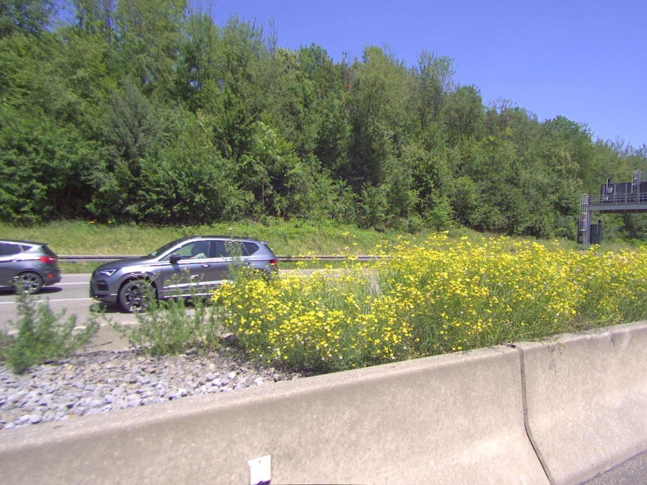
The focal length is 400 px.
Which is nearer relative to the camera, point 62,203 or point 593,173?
point 62,203

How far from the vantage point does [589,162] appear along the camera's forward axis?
66.9 metres

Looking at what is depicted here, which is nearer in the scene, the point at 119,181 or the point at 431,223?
the point at 119,181

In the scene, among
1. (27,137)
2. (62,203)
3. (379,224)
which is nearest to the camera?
(27,137)

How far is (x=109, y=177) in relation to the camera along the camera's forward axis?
24314 millimetres

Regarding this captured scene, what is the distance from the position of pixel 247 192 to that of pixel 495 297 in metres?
27.3

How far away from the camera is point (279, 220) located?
31.7 m

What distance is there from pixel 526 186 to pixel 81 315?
54955 mm

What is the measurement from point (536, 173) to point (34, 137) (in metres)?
52.8

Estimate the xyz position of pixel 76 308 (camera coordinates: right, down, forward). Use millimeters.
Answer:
(-5154, 1330, 8276)

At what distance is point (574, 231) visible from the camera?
51.5 m

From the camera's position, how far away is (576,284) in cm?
362

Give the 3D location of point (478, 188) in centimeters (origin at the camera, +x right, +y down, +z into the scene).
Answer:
(1928, -638, 4964)

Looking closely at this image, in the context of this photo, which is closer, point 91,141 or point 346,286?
point 346,286

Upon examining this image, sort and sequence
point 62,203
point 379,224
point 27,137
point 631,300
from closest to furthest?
1. point 631,300
2. point 27,137
3. point 62,203
4. point 379,224

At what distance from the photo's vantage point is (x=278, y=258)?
993cm

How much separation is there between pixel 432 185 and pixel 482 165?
8.56 meters

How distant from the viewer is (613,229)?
67.9 m

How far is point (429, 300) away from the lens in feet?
9.25

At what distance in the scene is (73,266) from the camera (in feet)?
36.7

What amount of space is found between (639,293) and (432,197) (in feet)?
129

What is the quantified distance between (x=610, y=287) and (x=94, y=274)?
1220 cm

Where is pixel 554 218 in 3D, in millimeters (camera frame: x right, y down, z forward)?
(33475, -3362, 58045)
